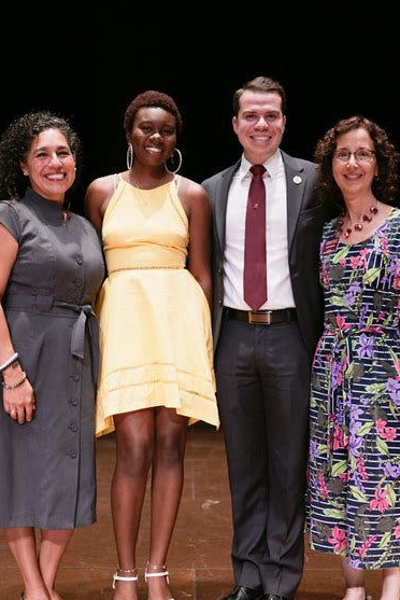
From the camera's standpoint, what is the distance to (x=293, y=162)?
9.47ft

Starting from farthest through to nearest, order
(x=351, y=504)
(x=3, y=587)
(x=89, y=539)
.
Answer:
(x=89, y=539), (x=3, y=587), (x=351, y=504)

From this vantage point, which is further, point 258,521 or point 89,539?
point 89,539

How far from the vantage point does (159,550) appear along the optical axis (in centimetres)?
273

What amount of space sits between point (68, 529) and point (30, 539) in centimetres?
12

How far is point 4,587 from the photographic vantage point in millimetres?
3049

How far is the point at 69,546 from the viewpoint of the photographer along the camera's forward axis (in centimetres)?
355

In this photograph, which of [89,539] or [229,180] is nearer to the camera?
[229,180]

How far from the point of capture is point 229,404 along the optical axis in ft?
9.25

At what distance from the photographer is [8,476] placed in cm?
260

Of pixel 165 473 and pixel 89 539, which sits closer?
pixel 165 473

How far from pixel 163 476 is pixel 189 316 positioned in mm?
502

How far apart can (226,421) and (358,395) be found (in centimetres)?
48

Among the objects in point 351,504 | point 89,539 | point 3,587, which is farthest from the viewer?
point 89,539

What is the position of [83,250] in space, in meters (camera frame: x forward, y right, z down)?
(2.68, -0.35, -0.15)

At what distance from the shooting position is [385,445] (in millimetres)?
2546

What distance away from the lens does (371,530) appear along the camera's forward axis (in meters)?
2.54

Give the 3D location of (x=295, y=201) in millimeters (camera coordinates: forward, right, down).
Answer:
(2797, 300, -309)

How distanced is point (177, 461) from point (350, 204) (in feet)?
3.11

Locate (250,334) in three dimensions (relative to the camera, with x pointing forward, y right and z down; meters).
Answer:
(2.77, 0.16, 0.11)

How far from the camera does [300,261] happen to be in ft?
9.04

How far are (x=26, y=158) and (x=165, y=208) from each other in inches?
17.8

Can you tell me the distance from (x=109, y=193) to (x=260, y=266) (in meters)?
0.54
